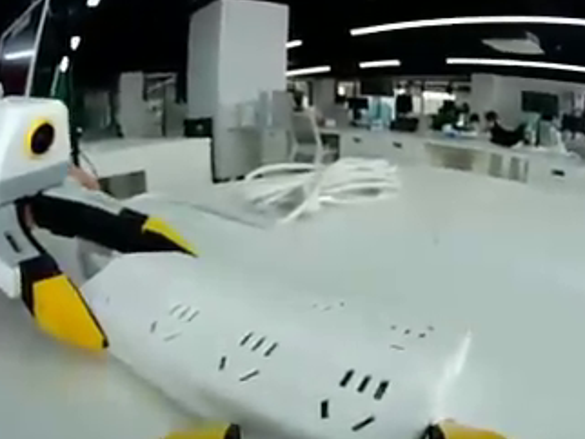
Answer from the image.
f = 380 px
[request] Does the spot at (204,66) appear closer to the camera than the spot at (538,142) in this picture?
(a) Yes (b) No
[reply] (b) No
[request] What's the distance between the spot at (233,82) and the spot at (404,309)?
(a) 4.69 meters (b) 2.29 meters
[reply] (a) 4.69 meters
[request] Are the camera and the spot at (404,309) separated by more than 0.44 meters?
(a) No (b) Yes
[reply] (a) No
[request] The spot at (246,33) is how far from the camera?
(a) 4.47 meters (b) 8.15 meters
[reply] (a) 4.47 meters
[request] What is the true 3D distance from the spot at (204,66) to the spot at (538,60)?
(a) 7.85 meters (b) 4.67 meters (c) 1.65 meters (d) 2.77 meters
[reply] (b) 4.67 meters
[request] How far back from the lens is the spot at (233,82)?
(a) 7.59 meters (b) 4.50 meters (c) 12.81 meters (d) 2.67 meters
[reply] (b) 4.50 meters
[request] Depth to the spot at (266,28), please.
(a) 8.60 meters (b) 16.18 meters (c) 30.45 meters (d) 4.57 meters
[reply] (d) 4.57 meters
